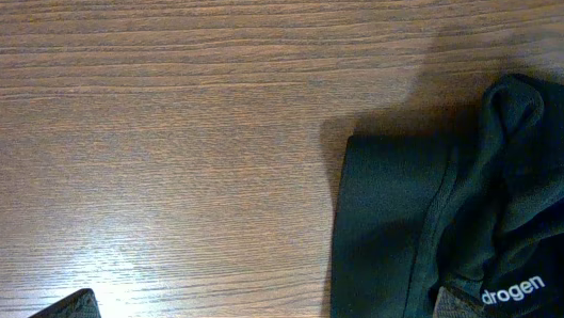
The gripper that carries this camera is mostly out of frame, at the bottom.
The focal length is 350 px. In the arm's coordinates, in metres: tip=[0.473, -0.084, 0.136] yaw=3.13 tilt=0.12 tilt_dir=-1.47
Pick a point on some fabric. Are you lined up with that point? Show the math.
Fabric: pixel (473, 213)
Where the gripper would land: (271, 163)
Offset right in the picture ≈ 0.128 m
Offset up in the picture ≈ -0.025 m
Picture right, in the arm's axes = (cos(yaw), sin(yaw)) = (cos(3.13), sin(3.13)) = (-1.000, 0.012)
Picture up, in the arm's axes = (-sin(yaw), cos(yaw)) = (-0.012, -1.000)
Move = offset right × picture right + offset up × picture up = 0.128 × (-1.000, 0.012) + (-0.025) × (-0.012, -1.000) = (-0.128, 0.027) m
Goal = tip + move = (0.473, -0.084) + (-0.128, 0.027) = (0.345, -0.057) m
Distance to move = √((-0.128)² + 0.027²) = 0.131 m
Lined up (within 0.02 m)? 0.131 ≥ 0.02, so no
